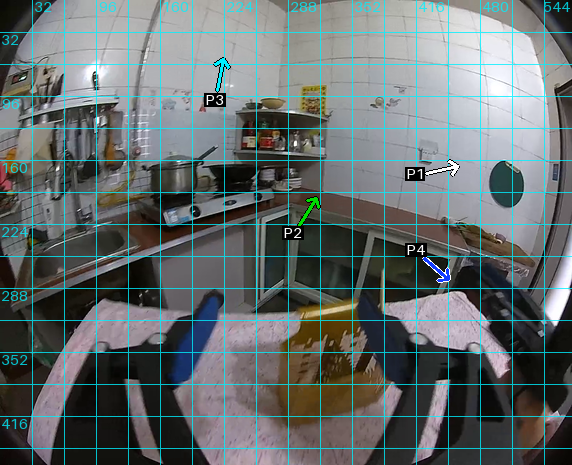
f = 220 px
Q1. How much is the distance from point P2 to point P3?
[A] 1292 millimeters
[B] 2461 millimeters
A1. A

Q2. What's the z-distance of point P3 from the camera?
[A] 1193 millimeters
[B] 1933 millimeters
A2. A

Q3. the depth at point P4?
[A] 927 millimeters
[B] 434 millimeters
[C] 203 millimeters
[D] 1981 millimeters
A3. A

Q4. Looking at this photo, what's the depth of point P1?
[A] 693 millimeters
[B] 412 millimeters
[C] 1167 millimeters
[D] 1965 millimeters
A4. C

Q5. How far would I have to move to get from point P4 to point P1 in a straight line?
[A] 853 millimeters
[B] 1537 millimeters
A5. A

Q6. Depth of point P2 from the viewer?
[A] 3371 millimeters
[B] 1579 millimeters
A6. B

